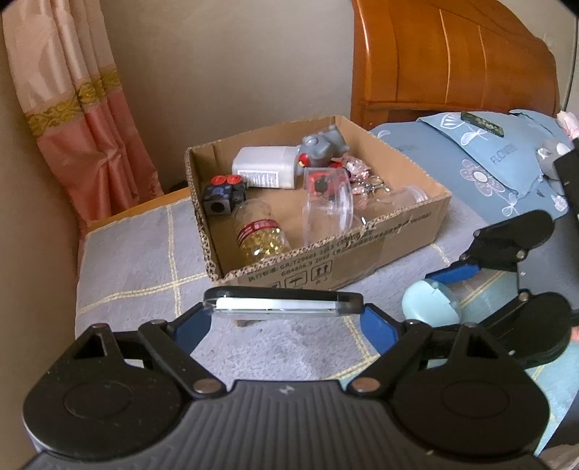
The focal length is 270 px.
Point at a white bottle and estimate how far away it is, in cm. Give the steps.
Pixel: (264, 167)
Edge pixels: (232, 164), (296, 167)
Apparent size = √((296 - 232)² + (167 - 164)²) = 64 px
Actual size ≈ 8.4 cm
Distance = focal length × actual size / apparent size = 270 × 8.4 / 64 = 35.4 cm
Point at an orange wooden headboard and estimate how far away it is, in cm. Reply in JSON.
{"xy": [425, 56], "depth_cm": 63.9}
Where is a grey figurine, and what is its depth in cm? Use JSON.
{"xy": [324, 145], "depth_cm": 30.0}
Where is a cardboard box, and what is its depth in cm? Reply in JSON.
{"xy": [334, 261], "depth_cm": 22.4}
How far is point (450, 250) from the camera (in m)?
0.287
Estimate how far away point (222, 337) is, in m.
0.231
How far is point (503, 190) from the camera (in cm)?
53.1
